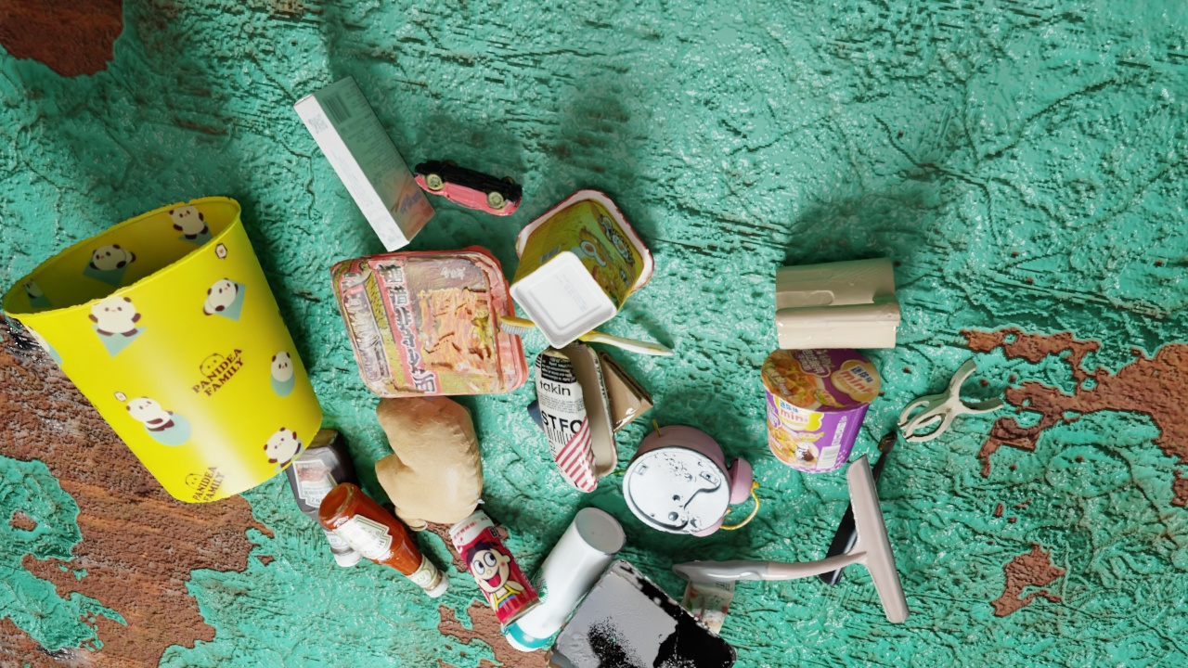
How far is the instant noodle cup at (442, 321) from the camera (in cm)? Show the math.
Opposite edges: (339, 308), (513, 308)
Actual size ~ 18.2 cm
Apparent size = 513 - 339 = 174 px
Focal length ~ 850 px
Depth = focal length * actual size / apparent size = 850 * 18.2 / 174 = 88.9 cm
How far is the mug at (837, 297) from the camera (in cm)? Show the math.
Opposite edges: (776, 303), (898, 303)
Actual size ~ 11.1 cm
Apparent size = 898 - 776 = 122 px
Depth = focal length * actual size / apparent size = 850 * 11.1 / 122 = 77.3 cm
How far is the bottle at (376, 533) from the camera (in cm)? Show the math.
Opposite edges: (326, 495), (446, 590)
Actual size ~ 19.0 cm
Apparent size = sqrt((446 - 326)**2 + (590 - 495)**2) = 153 px
Depth = focal length * actual size / apparent size = 850 * 19.0 / 153 = 105.6 cm
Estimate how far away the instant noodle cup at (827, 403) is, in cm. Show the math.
Opposite edges: (820, 349), (820, 472)
Actual size ~ 12.3 cm
Apparent size = 472 - 349 = 123 px
Depth = focal length * actual size / apparent size = 850 * 12.3 / 123 = 85.0 cm
